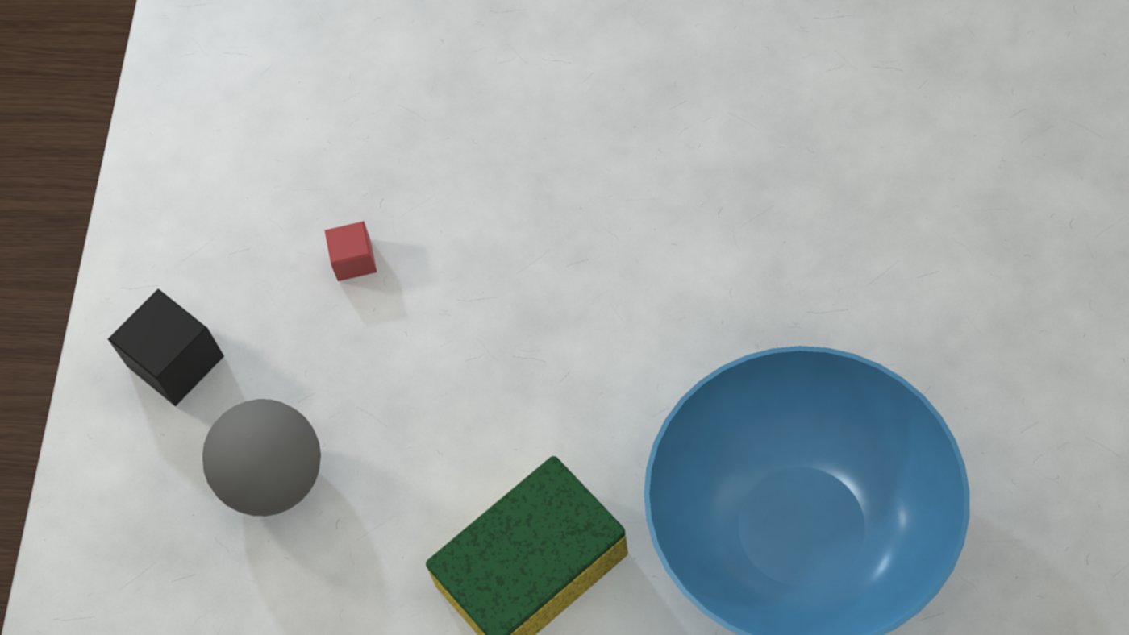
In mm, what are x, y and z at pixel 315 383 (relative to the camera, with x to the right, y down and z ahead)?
(-149, 39, 1090)

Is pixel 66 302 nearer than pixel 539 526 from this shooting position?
No

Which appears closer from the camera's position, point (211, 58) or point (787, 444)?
point (787, 444)

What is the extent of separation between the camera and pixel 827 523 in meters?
1.024

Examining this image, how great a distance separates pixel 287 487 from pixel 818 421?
0.303 m

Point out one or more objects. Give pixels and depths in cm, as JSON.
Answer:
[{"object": "bowl", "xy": [806, 495], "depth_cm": 103.2}, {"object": "cube", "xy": [166, 346], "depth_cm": 106.1}]

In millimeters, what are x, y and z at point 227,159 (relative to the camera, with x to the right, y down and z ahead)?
(-215, -101, 1163)

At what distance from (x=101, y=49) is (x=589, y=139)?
115.3 centimetres

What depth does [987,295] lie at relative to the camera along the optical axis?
3.549ft

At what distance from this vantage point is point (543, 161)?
114.5 cm

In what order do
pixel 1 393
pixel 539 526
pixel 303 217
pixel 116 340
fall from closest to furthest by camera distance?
pixel 539 526 → pixel 116 340 → pixel 303 217 → pixel 1 393

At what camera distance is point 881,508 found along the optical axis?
102.3 cm

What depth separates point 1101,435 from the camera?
103.8 cm

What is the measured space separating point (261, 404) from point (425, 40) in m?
0.296

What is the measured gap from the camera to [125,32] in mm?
2144

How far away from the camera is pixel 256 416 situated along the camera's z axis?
3.324ft

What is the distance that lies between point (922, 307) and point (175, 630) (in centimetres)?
47.4

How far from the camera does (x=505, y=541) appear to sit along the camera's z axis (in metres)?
0.995
